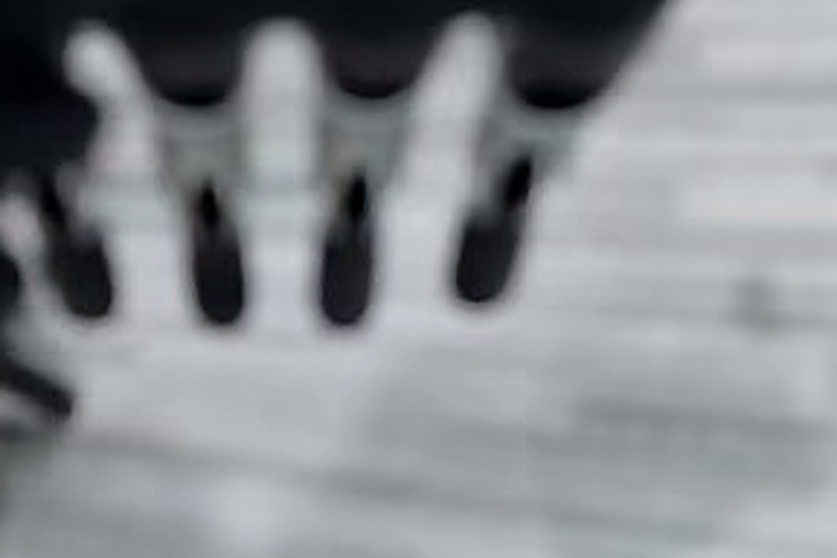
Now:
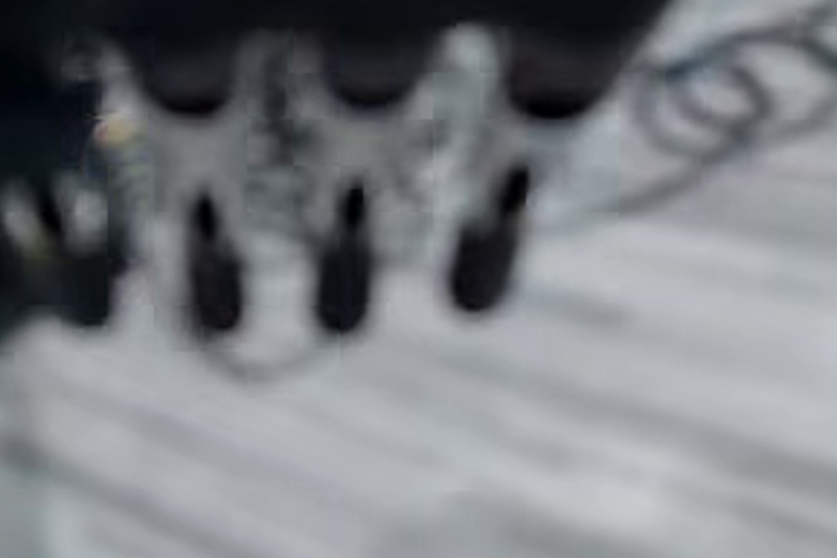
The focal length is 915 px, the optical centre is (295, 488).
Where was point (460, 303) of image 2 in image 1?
on the gripper
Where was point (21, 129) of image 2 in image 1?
on the gripper
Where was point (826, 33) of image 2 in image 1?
out of view
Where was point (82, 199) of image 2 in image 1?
on the gripper
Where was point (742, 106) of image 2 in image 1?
out of view
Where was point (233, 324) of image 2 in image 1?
on the gripper
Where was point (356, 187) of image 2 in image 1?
on the gripper
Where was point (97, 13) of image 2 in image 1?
on the gripper
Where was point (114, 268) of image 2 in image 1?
on the gripper
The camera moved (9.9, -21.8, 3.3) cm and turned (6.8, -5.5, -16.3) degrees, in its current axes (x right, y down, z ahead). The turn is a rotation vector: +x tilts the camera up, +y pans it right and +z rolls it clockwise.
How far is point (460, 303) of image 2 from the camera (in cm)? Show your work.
In image 1: it moves with the camera, so can't triangulate
Depth by eye ~ 16.3 cm
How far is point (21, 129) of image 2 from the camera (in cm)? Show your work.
In image 1: it moves with the camera, so can't triangulate
Depth by eye ~ 7.3 cm
